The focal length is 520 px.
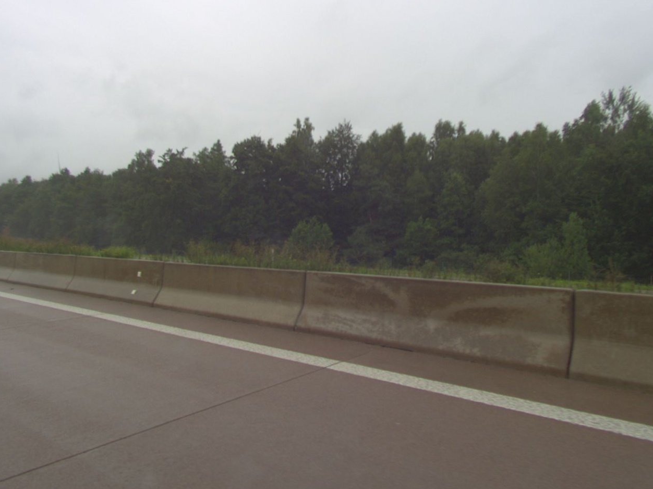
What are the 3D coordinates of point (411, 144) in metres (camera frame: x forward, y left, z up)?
(76.45, -12.51, 14.32)

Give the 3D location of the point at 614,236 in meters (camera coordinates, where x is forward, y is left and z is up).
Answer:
(46.88, -25.33, 0.69)

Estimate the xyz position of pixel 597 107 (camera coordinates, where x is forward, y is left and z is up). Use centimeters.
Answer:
(6143, -3171, 1562)

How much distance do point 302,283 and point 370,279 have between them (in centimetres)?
115

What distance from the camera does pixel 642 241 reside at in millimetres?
48166

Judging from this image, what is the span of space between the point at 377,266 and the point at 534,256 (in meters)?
43.2

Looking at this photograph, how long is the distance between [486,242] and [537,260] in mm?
8442

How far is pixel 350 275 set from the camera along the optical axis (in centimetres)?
739

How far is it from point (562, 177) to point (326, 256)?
166 feet

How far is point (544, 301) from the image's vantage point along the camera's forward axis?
17.6ft

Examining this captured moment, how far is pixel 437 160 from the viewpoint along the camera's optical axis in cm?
7593

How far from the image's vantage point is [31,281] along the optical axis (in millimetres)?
12899

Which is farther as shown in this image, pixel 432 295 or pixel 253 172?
pixel 253 172

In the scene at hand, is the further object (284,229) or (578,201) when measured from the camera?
(284,229)

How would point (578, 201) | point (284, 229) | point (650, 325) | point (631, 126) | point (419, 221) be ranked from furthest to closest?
point (284, 229) > point (419, 221) > point (631, 126) > point (578, 201) > point (650, 325)

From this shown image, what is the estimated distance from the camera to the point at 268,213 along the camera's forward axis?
74399mm

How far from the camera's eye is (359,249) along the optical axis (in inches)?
2470

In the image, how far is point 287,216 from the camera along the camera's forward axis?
7481cm

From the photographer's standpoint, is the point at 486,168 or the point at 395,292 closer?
the point at 395,292

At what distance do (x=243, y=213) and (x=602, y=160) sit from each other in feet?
148

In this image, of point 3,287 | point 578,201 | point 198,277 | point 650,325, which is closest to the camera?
point 650,325

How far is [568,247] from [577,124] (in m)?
21.2

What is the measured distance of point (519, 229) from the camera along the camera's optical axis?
5727cm
